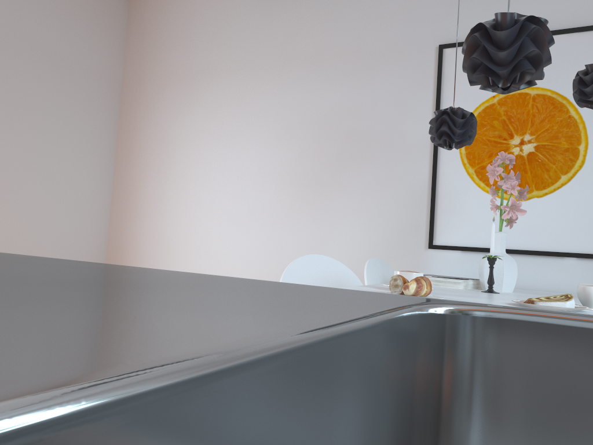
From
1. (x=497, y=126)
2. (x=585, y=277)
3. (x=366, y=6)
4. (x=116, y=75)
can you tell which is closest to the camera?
(x=585, y=277)

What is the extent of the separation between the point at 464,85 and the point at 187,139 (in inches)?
69.2

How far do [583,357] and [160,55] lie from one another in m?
3.72

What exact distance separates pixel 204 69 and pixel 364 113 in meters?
1.20

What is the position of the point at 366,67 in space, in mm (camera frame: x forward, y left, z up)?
(2847, -472, 828)

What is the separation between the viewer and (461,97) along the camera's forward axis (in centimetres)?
258

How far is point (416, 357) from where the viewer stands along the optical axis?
0.66 ft

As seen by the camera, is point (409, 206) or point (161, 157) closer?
point (409, 206)

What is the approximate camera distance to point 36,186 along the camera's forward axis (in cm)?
317

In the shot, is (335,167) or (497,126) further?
(335,167)

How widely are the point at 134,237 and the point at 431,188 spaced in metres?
2.04

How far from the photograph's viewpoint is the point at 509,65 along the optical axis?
5.77 feet

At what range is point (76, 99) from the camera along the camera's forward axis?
3.41m

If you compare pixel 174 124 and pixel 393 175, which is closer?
pixel 393 175

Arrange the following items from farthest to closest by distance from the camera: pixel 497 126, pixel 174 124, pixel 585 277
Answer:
pixel 174 124
pixel 497 126
pixel 585 277

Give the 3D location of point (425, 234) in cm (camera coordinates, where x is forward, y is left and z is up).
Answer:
(261, -74, -9)

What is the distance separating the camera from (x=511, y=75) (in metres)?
1.79

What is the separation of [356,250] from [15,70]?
2244mm

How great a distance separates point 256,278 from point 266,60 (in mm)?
1337

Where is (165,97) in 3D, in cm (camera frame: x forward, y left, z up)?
(354, 80, 82)

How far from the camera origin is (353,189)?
282cm

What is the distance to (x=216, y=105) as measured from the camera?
332 centimetres

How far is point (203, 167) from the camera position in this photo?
3328mm
